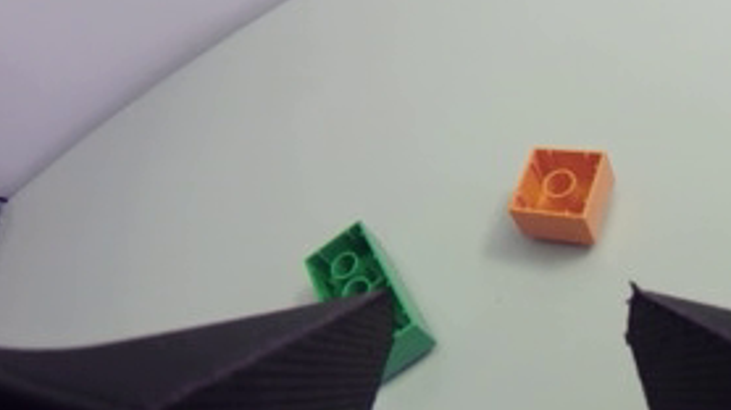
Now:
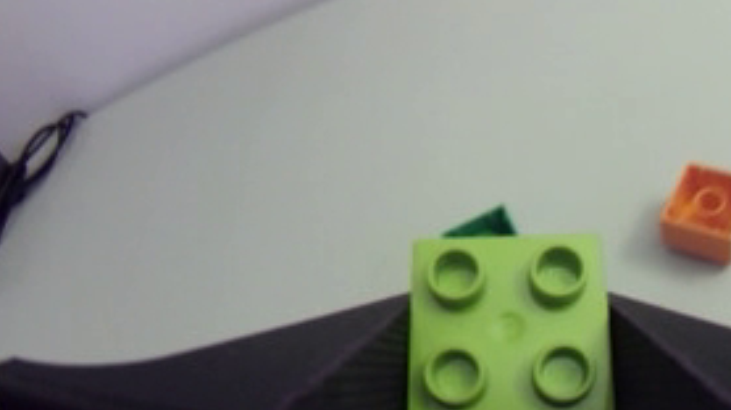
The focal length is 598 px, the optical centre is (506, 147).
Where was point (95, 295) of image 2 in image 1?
hidden
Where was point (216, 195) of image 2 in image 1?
[120, 257]
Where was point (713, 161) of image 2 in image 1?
[561, 143]
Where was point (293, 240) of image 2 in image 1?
[186, 288]
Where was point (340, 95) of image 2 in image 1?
[220, 141]
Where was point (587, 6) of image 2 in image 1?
[443, 11]
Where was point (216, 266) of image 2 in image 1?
[124, 325]
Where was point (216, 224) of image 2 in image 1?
[121, 285]
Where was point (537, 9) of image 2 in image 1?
[396, 23]
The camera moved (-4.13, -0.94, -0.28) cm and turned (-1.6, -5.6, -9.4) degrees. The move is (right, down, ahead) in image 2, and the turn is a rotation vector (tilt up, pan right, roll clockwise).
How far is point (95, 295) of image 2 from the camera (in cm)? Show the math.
In image 1: hidden, so can't triangulate
Depth ≈ 34.4 cm
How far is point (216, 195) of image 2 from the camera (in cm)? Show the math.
In image 1: (120, 257)
Lens distortion: too large to triangulate
Depth ≈ 37.3 cm
